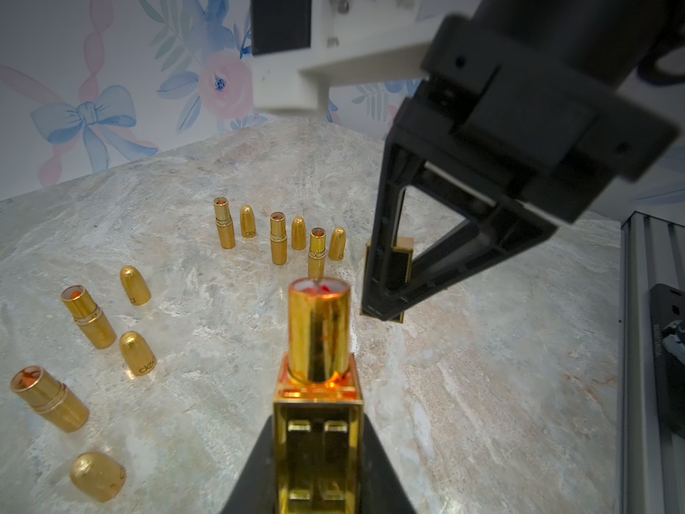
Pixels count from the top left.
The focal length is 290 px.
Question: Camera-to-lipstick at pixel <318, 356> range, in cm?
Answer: 7.3 centimeters

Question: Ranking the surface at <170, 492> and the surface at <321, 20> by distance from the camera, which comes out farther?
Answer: The surface at <170, 492>

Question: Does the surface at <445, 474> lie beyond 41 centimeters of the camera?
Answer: No

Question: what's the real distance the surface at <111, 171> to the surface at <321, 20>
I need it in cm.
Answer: 51.8 centimeters

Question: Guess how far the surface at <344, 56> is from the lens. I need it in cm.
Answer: 11.0 centimeters

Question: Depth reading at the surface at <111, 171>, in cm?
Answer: 45.7 centimeters

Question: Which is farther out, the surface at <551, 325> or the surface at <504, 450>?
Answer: The surface at <551, 325>

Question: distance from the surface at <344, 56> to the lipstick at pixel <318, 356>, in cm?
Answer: 10.2 centimeters

